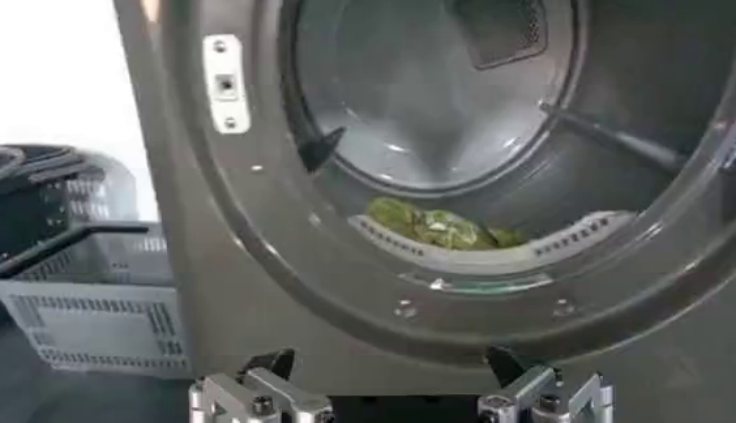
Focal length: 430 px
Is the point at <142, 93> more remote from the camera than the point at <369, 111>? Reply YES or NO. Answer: NO
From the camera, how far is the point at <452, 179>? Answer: 6.5 cm
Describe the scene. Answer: A robot gripper faces the open drum of a grey front-loading laundry machine with a green item lying near the front of it. To the left, a light grey plastic basket sits on the dark floor with a darker basket behind it. The two metallic jaws of the gripper show at the bottom of the view.
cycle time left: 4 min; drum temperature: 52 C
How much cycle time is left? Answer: There are 4 minutes left in the cycle.
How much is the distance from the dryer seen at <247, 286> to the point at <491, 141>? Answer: 4.7 cm
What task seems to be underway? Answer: Unloading or loading laundry
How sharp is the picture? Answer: It is rather soft and slightly blurry, with a very bright area at the upper left.
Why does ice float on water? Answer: Ice floats because it is less dense than liquid water.
